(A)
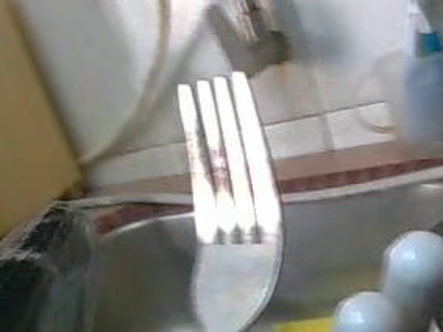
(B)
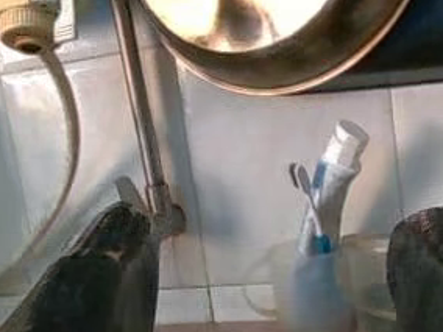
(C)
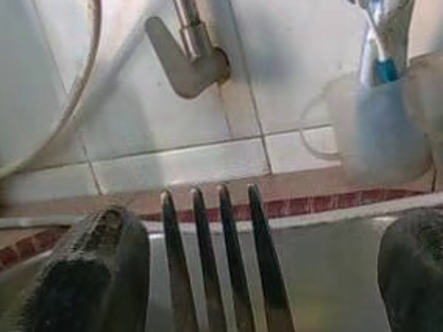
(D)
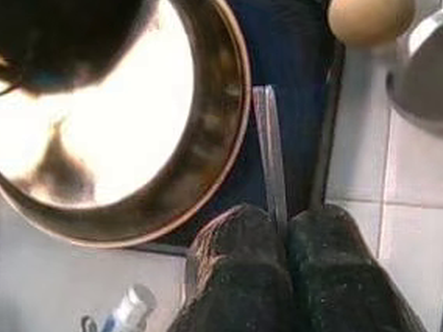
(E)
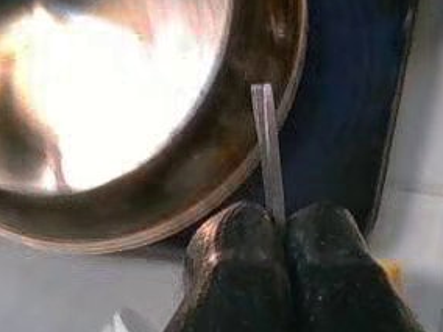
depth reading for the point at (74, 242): 38.5 cm.
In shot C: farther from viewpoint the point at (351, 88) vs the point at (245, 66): The point at (245, 66).
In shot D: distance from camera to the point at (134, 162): 52.4 cm.
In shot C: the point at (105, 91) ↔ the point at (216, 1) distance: 14.5 cm.
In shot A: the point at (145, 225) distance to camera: 62.5 cm.
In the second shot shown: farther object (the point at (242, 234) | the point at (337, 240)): The point at (242, 234).
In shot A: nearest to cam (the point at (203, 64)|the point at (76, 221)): The point at (76, 221).
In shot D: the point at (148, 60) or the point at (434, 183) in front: The point at (148, 60).
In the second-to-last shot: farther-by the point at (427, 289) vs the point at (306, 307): 54.2 cm.
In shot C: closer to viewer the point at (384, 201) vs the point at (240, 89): The point at (384, 201).
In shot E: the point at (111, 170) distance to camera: 34.1 cm.
